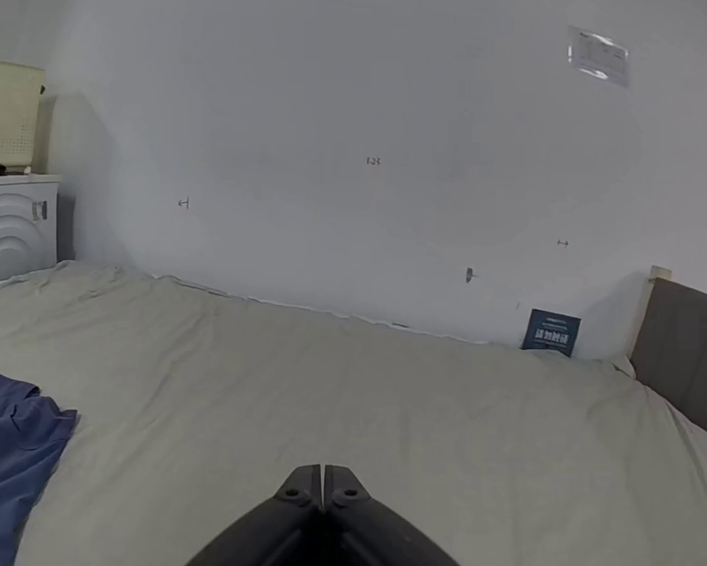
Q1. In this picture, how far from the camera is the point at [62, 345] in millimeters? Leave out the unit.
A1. 552

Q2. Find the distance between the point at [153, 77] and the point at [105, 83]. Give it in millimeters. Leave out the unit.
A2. 282

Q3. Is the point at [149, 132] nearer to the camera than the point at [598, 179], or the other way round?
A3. point at [598, 179]

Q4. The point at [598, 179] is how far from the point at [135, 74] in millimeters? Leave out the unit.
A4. 1677

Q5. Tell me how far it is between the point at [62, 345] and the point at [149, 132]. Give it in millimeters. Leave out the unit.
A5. 941

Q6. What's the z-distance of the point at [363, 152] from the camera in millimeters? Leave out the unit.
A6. 1062

